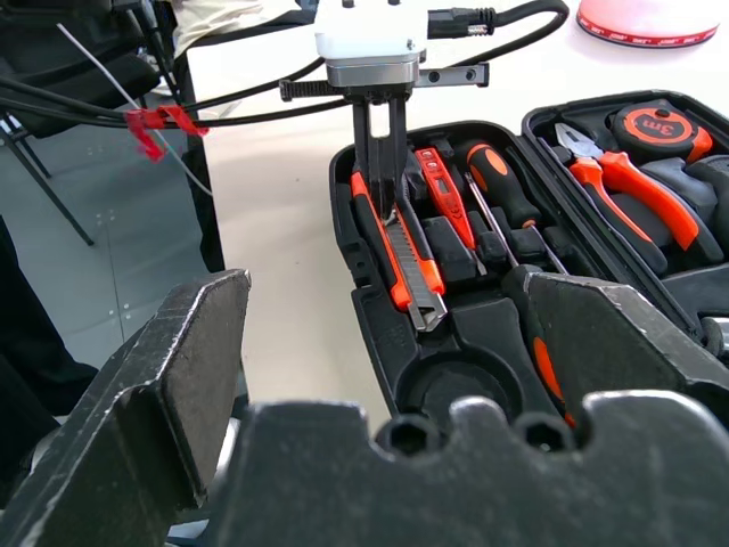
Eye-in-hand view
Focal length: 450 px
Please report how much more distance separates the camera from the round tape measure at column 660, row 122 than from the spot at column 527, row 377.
approx. 11.7 cm

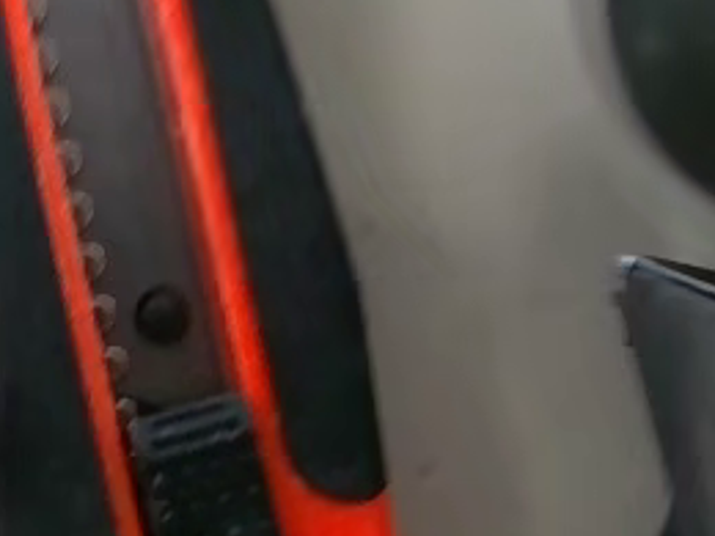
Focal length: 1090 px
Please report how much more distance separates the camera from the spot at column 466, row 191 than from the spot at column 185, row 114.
approx. 2.2 cm

